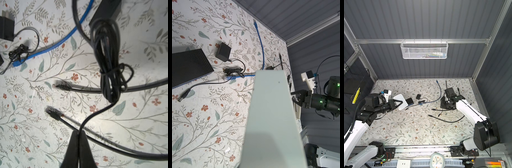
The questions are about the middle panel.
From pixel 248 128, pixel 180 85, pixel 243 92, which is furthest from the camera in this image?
pixel 243 92

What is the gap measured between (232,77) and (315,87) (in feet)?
1.088

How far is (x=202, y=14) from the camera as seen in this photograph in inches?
13.49

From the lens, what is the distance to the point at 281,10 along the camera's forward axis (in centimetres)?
56.2

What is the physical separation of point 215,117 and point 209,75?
0.121 meters

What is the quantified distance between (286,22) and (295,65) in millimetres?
344

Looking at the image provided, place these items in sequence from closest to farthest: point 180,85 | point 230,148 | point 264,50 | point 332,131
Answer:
point 180,85
point 230,148
point 264,50
point 332,131

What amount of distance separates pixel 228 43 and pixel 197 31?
0.101 m

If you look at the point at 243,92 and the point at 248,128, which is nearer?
the point at 248,128

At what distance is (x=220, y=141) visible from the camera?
29.8 centimetres

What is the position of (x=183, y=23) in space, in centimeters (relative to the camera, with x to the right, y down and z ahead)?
(-20.1, -15.9, 29.9)

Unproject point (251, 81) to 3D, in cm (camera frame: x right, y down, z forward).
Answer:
(-1.9, -1.2, 43.0)

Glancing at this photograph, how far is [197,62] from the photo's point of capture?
0.905 ft

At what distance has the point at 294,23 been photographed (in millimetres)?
667

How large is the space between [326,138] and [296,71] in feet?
1.792

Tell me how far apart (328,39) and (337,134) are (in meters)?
0.658

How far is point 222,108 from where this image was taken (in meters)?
0.323

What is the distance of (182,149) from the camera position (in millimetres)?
242

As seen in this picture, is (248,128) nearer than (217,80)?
Yes

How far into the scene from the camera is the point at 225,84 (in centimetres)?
34.7

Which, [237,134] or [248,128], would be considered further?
[237,134]

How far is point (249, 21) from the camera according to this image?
50.9cm

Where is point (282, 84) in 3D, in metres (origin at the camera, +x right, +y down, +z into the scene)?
(0.020, 0.000, 0.068)
